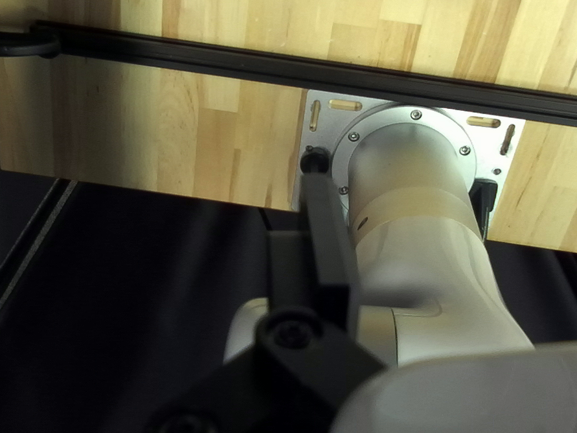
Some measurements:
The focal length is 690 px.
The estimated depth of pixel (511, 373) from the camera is 0.077 m.
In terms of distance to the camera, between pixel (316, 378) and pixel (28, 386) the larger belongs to pixel (28, 386).
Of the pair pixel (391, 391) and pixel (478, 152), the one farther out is pixel (478, 152).
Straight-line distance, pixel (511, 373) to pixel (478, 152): 0.564 m.
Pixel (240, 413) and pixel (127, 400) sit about 0.708 m from each other.
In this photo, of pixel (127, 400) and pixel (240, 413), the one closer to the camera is pixel (240, 413).
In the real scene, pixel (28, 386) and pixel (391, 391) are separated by 0.755 m, point to point.
